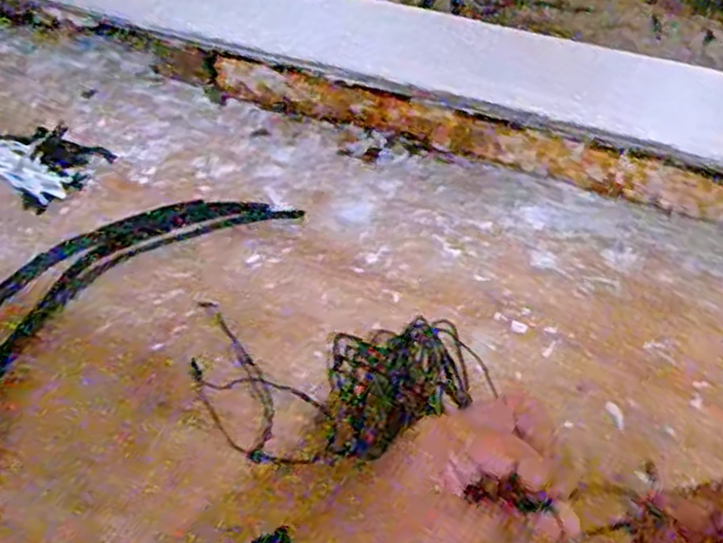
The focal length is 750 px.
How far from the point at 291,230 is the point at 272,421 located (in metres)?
0.17

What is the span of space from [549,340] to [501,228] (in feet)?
0.38

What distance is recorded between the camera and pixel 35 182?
0.57 m

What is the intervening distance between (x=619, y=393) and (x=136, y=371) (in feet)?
0.99

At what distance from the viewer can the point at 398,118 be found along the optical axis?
62.7 cm

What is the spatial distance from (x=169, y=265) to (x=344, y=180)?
158mm

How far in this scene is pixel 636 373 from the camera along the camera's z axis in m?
0.47

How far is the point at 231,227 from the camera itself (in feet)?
1.88

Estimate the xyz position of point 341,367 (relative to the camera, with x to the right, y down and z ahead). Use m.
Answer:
(-0.012, 0.061, 0.475)

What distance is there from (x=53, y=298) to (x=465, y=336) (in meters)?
0.27

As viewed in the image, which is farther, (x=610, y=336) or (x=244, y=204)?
(x=244, y=204)

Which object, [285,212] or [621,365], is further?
[285,212]

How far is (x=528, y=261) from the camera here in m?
0.55

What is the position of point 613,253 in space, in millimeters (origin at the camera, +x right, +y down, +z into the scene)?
(192, -13, 554)

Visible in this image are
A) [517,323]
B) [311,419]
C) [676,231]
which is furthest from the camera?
[676,231]

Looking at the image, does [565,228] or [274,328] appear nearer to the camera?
[274,328]

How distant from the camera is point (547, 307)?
0.52 meters

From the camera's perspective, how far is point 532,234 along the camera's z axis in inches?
22.47

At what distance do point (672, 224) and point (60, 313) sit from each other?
446 millimetres

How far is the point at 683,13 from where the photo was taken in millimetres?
1513

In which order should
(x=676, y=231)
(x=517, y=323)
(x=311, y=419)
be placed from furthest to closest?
(x=676, y=231) → (x=517, y=323) → (x=311, y=419)

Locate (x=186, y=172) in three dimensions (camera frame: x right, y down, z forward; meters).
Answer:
(-0.139, -0.080, 0.617)

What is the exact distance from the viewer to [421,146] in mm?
630
